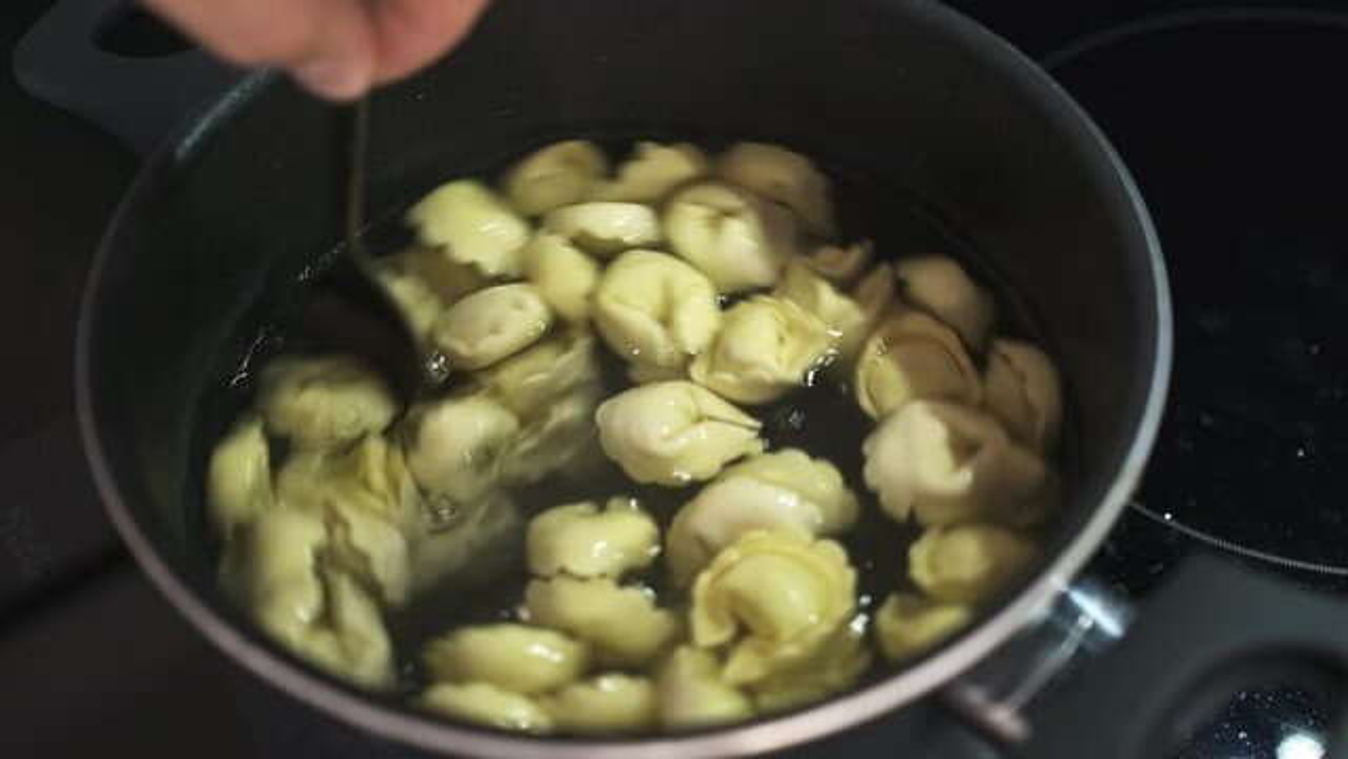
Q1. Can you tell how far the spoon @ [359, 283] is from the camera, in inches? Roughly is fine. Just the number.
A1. 25

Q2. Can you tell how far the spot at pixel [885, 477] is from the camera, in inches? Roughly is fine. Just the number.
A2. 23

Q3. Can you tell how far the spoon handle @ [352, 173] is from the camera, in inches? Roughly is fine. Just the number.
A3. 23

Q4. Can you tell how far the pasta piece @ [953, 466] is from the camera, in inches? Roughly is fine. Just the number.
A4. 23

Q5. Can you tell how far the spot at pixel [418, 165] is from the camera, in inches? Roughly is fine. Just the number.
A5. 27

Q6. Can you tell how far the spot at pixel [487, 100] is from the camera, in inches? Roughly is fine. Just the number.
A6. 26

